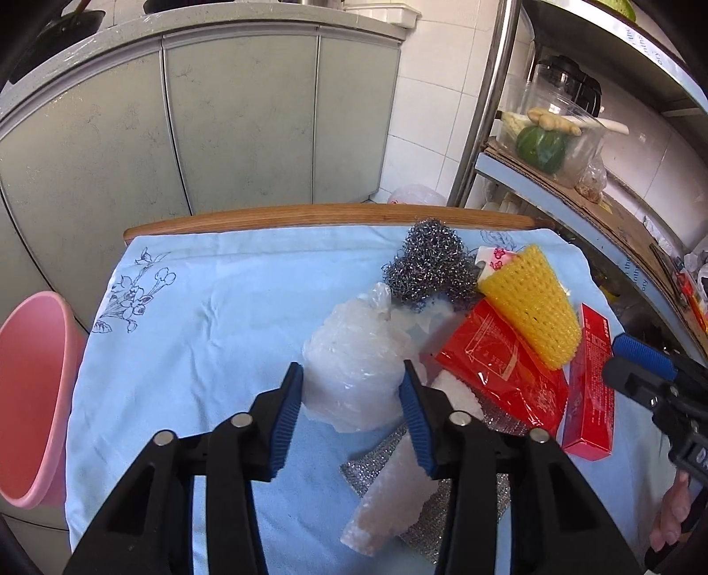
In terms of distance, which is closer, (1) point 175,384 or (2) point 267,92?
(1) point 175,384

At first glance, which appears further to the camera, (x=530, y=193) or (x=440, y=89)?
(x=440, y=89)

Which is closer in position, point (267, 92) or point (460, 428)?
point (460, 428)

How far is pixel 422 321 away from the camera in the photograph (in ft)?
0.610

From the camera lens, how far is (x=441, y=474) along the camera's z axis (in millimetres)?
64

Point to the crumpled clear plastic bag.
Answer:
[354,358]

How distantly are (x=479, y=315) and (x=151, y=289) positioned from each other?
9.18 inches

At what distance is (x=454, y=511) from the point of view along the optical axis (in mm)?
45

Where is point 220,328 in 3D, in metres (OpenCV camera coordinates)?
(-0.086, 0.019, 0.163)

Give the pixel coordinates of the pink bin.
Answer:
[31,394]

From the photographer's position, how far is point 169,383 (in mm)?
134

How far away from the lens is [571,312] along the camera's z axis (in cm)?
14.4

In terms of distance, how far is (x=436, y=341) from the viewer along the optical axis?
0.177 metres

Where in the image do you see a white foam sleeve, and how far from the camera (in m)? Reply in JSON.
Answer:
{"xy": [390, 500], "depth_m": 0.096}

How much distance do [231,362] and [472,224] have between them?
0.264 m

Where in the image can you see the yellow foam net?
(531,305)

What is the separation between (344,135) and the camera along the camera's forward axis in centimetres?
77.1

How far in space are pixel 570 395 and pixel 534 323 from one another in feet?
0.257

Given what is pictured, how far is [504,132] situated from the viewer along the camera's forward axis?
381 mm

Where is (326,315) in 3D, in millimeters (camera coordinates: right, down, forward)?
(-17, 10, 180)

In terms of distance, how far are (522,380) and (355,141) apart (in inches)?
36.30

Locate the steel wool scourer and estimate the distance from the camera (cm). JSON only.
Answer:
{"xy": [432, 266], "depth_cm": 17.4}

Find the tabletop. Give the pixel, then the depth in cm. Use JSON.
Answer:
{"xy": [199, 332], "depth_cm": 16.0}
